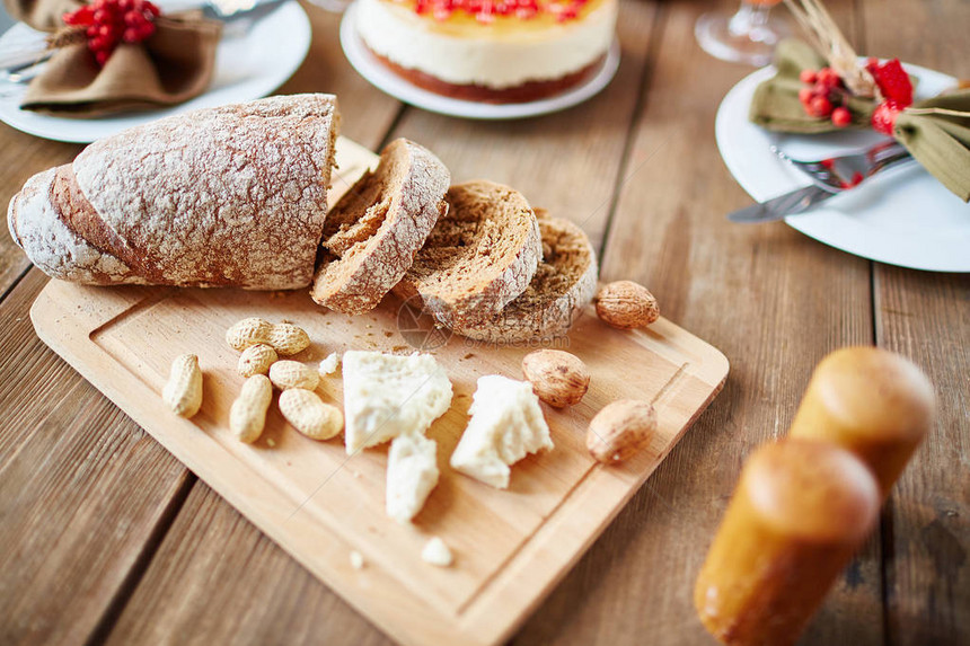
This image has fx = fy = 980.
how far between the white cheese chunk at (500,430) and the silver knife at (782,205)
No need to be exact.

27 cm

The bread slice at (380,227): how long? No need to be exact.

10 cm

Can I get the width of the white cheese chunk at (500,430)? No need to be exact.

5 cm

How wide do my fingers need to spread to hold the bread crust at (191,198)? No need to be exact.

9 cm

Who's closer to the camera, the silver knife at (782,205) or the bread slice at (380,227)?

the bread slice

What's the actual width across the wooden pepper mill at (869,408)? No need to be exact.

5 cm

